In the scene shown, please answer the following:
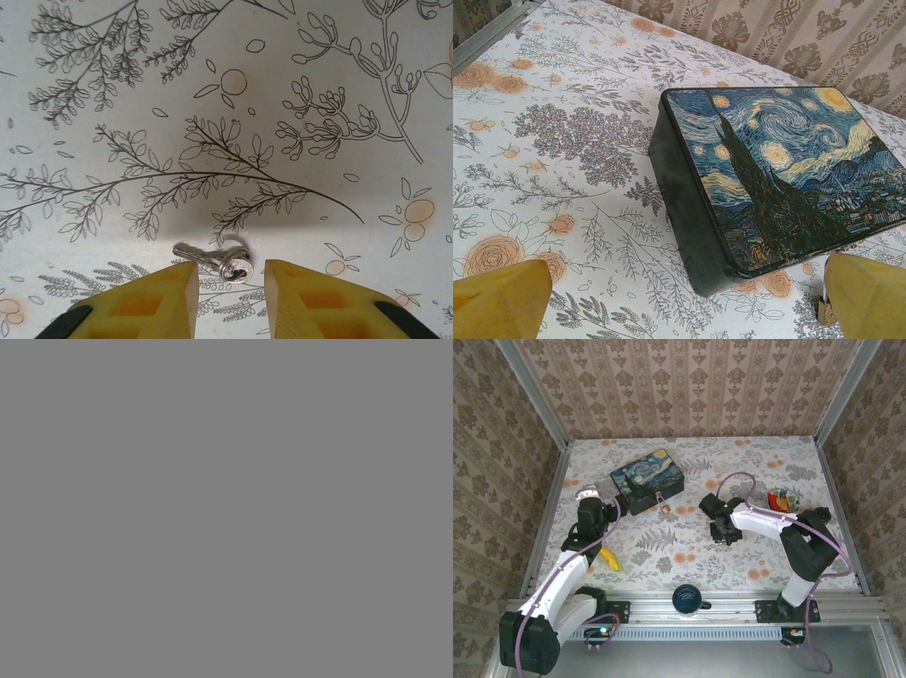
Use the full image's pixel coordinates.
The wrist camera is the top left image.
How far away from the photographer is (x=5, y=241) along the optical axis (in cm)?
10.7

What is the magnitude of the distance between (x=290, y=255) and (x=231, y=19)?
3.70 inches

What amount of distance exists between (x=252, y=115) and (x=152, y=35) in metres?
0.042

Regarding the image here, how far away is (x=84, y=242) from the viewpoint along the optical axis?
0.109 meters

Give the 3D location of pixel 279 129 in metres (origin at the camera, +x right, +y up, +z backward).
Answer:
(0.019, 0.015, -0.102)

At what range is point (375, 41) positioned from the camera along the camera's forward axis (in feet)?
0.312

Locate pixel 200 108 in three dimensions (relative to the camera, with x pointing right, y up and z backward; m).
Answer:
(-0.010, 0.022, -0.098)

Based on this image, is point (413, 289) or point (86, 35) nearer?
point (86, 35)

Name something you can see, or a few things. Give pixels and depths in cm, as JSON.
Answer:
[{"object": "floral tabletop", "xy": [340, 85], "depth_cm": 9.9}, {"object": "key", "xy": [211, 258], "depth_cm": 11.5}]

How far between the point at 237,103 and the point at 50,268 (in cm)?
10.1

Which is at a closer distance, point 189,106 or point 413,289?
point 189,106

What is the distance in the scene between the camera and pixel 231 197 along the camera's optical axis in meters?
0.108

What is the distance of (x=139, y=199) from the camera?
0.106 metres

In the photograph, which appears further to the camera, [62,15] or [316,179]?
[316,179]

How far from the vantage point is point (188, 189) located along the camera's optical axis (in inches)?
4.17

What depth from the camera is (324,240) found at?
0.116m

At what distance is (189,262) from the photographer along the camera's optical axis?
3.44 inches

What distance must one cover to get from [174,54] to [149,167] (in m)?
0.041
